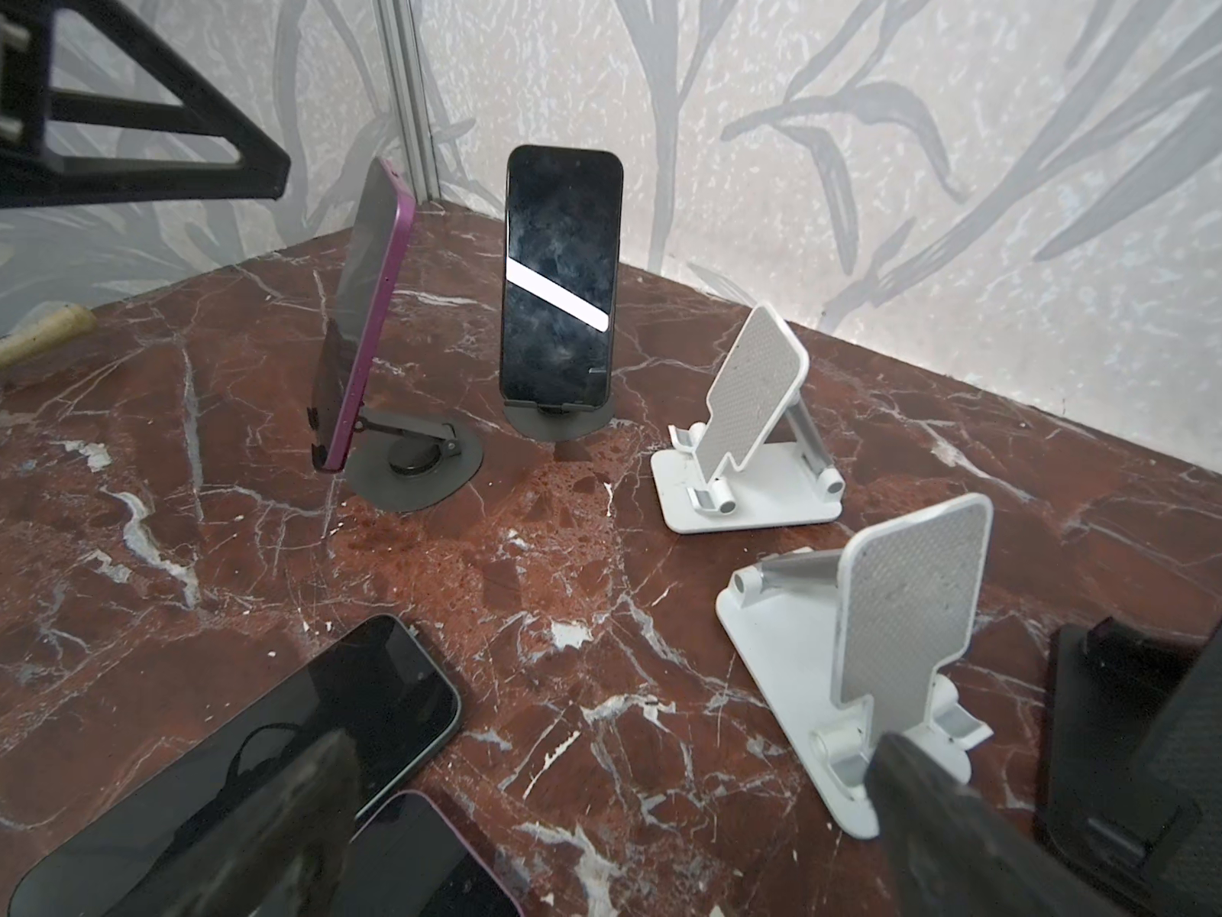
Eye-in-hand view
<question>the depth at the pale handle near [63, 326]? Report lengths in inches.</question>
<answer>15.8 in.</answer>
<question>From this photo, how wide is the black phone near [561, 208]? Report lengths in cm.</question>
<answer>7.0 cm.</answer>
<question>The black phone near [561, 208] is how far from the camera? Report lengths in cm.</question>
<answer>31.8 cm.</answer>
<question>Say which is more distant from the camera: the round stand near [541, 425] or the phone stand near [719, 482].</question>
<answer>The round stand.</answer>
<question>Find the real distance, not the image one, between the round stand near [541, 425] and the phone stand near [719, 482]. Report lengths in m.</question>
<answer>0.141 m.</answer>
